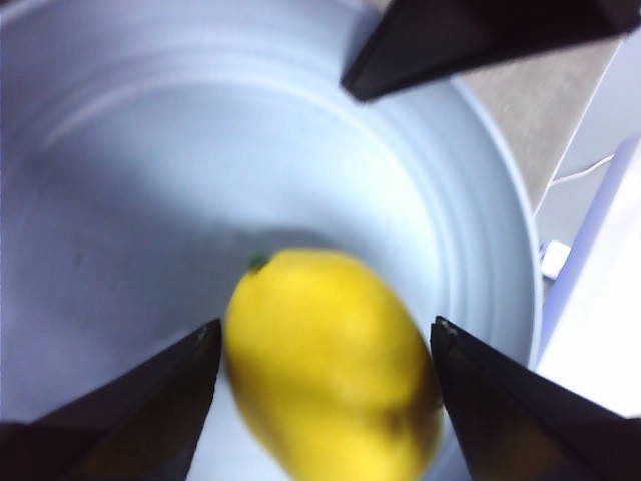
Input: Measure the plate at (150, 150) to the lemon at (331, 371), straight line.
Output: 11.0 centimetres
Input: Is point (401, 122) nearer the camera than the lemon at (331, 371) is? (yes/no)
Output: No
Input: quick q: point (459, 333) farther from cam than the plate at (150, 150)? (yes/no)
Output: No
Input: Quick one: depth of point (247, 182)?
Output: 18.4 centimetres
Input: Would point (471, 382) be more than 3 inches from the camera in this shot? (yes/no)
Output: Yes
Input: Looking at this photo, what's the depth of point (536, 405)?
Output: 8.3 centimetres
